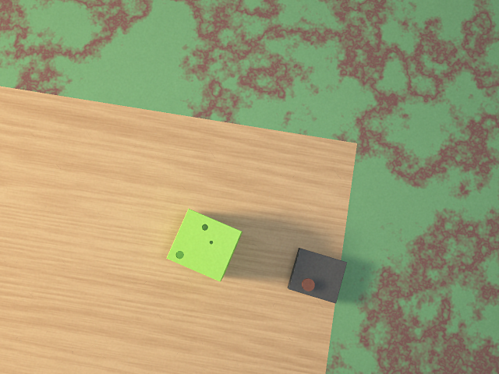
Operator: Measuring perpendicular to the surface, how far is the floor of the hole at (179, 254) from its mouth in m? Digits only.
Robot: 0.005
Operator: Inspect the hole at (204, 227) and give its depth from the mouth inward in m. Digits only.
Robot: 0.010
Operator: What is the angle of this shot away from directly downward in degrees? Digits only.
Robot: 7
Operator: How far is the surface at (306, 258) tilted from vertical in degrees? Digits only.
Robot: 90
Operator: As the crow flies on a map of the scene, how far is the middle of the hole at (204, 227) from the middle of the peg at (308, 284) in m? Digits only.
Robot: 0.152
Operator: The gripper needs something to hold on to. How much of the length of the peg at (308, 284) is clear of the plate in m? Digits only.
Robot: 0.007
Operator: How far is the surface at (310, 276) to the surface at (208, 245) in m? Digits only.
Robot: 0.145
